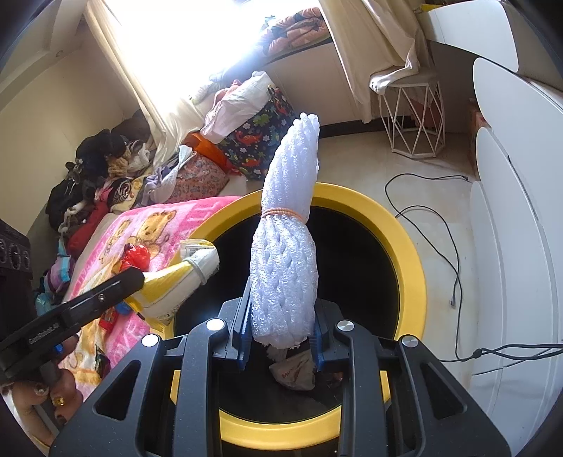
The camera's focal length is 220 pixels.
- depth from camera for the spot at pixel <384, 232>
[cm]
- around 17.4 cm
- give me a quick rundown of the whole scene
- It's a bright, cluttered room with a gripper holding a bundle of white foam netting over a black tub with a yellow rim. On the left there's a pink patterned cloth and a big pile of clothes, with bags behind the tub under a curtained window. White curved furniture runs along the right, and a black cable lies on the floor.
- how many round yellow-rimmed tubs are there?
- There is one, a black tub with a yellow rim.
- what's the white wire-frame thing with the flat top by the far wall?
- It looks like a small stool or side table with a geometric wire base.
- Give me the depth of the spot at <175, 285>. [cm]
- around 15.4 cm
